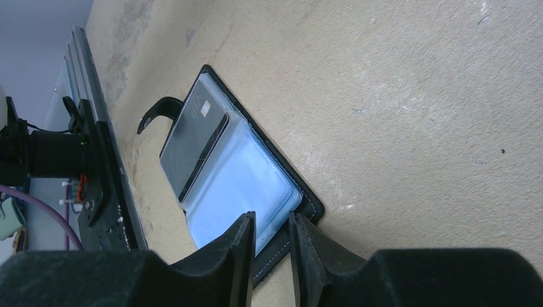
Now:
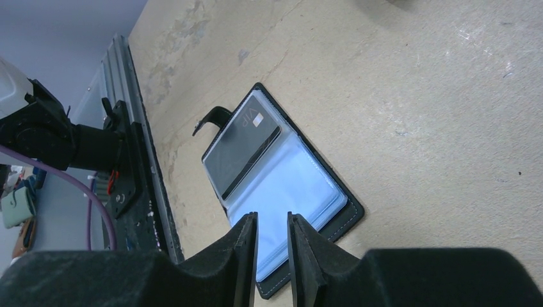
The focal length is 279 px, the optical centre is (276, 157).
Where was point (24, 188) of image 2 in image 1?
[9, 199]
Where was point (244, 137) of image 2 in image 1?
[194, 130]
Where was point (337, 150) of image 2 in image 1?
[290, 137]
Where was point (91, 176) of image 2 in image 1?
[66, 183]
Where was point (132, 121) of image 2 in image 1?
[96, 121]
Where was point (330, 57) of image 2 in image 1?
[276, 24]
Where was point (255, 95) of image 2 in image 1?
[201, 80]
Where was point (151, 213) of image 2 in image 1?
[120, 219]
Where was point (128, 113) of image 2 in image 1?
[92, 112]
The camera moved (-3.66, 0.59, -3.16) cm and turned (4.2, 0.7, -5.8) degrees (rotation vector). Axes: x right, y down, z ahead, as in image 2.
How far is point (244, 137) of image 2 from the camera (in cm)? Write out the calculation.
Same point in image 1: (194, 130)
Lens distortion: small
Without the rotation = (194, 130) rotated by (-4.2, -0.7, 5.8) degrees = (193, 142)
Disparity in x = 193 - 244 = -51 px
Pixels from centre = 193 - 276 = -83 px
Depth = (focal length · move right - pixels from centre · move ahead) / disparity = (279 · (-3.66) - (-83) · (-3.16)) / (-51) = (-1021.14 - 262.28) / (-51) = -1283.42 / (-51) = 25.2 cm
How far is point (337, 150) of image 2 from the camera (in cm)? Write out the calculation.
Same point in image 1: (290, 137)
Lens distortion: small
Without the rotation = (290, 137) rotated by (-4.2, -0.7, 5.8) degrees = (287, 159)
Disparity in x = 287 - 337 = -50 px
Pixels from centre = 287 - 276 = 11 px
Depth = (focal length · move right - pixels from centre · move ahead) / disparity = (279 · (-3.66) - 11 · (-3.16)) / (-50) = (-1021.14 - (-34.76)) / (-50) = -986.38 / (-50) = 19.7 cm
